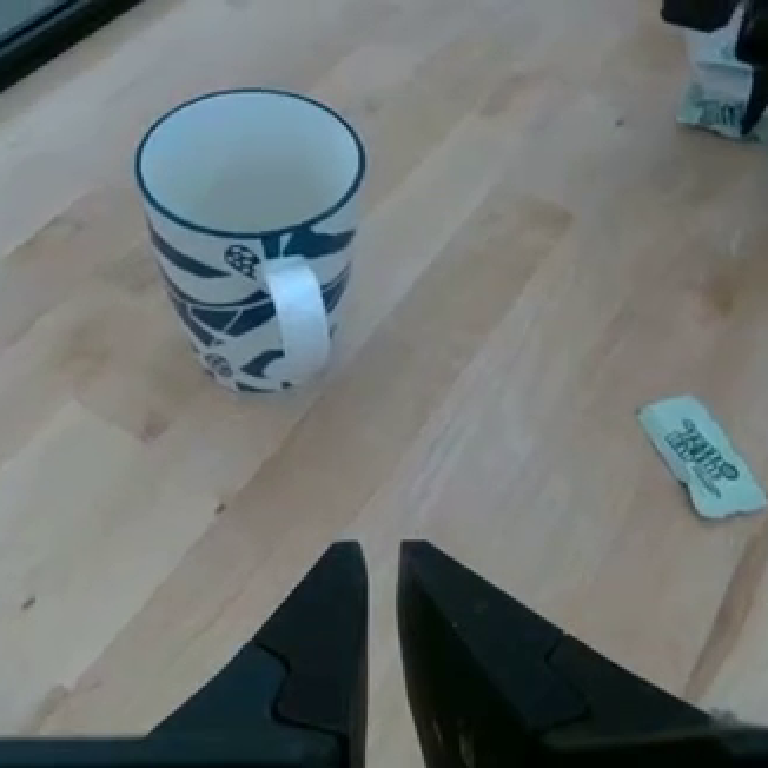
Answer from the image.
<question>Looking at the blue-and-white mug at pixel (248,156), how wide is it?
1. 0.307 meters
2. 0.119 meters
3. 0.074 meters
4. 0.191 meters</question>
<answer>3</answer>
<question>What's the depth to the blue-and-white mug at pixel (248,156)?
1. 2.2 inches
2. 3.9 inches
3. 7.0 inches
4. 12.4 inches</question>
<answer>4</answer>
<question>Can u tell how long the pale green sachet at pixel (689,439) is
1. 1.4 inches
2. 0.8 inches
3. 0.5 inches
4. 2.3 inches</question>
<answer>4</answer>
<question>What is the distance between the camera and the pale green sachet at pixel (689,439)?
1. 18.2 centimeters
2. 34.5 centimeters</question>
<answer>2</answer>
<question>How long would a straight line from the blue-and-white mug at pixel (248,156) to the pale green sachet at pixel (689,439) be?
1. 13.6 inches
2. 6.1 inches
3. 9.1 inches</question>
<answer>3</answer>
